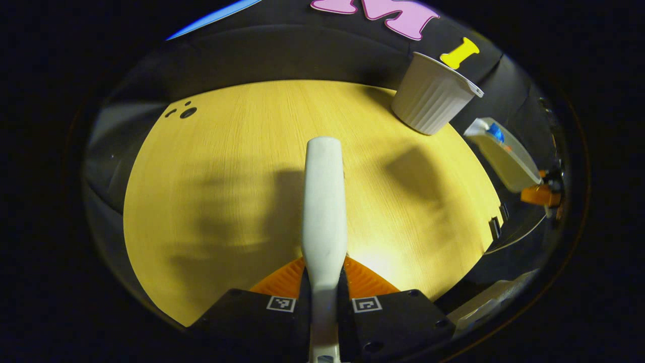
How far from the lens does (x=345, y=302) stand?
0.237ft

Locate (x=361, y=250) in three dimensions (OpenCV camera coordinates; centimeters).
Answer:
(4.9, 9.4, 18.5)

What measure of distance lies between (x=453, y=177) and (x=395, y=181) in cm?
19.1

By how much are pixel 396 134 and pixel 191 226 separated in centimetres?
40.6

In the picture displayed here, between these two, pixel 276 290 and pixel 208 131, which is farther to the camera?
pixel 208 131

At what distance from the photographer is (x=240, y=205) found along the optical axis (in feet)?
0.601

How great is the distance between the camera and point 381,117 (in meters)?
0.321

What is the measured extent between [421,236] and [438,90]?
0.313 m

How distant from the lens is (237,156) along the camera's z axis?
0.700ft

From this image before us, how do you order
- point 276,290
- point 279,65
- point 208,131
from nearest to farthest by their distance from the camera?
1. point 276,290
2. point 208,131
3. point 279,65

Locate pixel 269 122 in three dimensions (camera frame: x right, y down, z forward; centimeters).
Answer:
(-9.4, -12.5, 25.4)

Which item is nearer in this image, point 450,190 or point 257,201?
point 257,201

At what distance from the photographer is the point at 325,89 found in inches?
13.37

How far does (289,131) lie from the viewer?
0.252 m

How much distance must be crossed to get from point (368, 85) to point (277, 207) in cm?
48.6

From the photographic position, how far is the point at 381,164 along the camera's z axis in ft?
0.834

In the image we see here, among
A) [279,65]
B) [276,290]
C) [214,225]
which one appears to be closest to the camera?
[276,290]

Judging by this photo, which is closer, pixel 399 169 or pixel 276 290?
pixel 276 290

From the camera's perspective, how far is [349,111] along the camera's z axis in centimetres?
30.7

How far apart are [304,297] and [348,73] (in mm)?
521

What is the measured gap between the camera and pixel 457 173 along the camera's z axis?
0.967 ft

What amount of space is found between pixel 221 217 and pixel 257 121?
19.3cm

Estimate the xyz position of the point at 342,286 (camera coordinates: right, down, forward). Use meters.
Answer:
(0.013, 0.079, 0.090)
